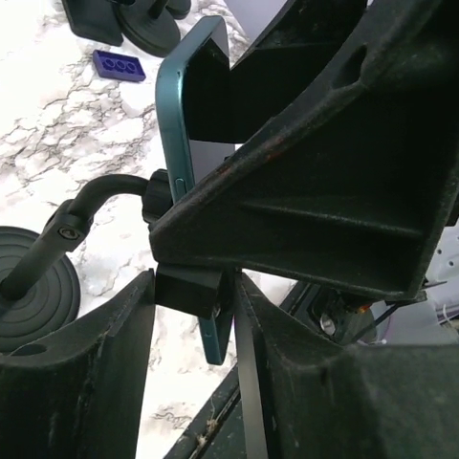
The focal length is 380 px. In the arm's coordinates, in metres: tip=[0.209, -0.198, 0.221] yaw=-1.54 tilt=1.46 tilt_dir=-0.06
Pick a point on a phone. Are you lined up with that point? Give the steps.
Phone: at (193, 100)
Spot straight below the gripper: (194, 281)
Offset right in the picture ~ -0.035 m
Offset up in the picture ~ 0.033 m
Picture right, in the arm's axes = (cos(yaw), sin(yaw)) = (cos(-1.54), sin(-1.54)) = (0.031, -1.000)
Picture up, in the arm's axes = (-sin(yaw), cos(yaw)) = (1.000, 0.031)
Move = offset right * picture right + offset up * picture up = -0.035 * (0.031, -1.000) + 0.033 * (1.000, 0.031) = (0.032, 0.036) m
Goal = tip + move = (0.209, -0.198) + (0.032, 0.036) = (0.241, -0.162) m
Length of the move = sqrt(0.032**2 + 0.036**2) = 0.048 m
Lined up (within 0.02 m)? 0.048 >= 0.02, so no
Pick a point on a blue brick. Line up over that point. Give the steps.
Blue brick: at (113, 66)
Spot straight below the gripper: (194, 281)
Offset right in the picture ~ -0.001 m
Offset up in the picture ~ 0.355 m
Picture right, in the arm's axes = (cos(yaw), sin(yaw)) = (cos(-1.54), sin(-1.54)) = (0.031, -1.000)
Picture up, in the arm's axes = (-sin(yaw), cos(yaw)) = (1.000, 0.031)
Move = offset right * picture right + offset up * picture up = -0.001 * (0.031, -1.000) + 0.355 * (1.000, 0.031) = (0.355, 0.012) m
Goal = tip + move = (0.209, -0.198) + (0.355, 0.012) = (0.564, -0.186) m
Length of the move = sqrt(0.355**2 + 0.012**2) = 0.355 m
Lined up before moving (within 0.02 m)? 0.355 >= 0.02, so no
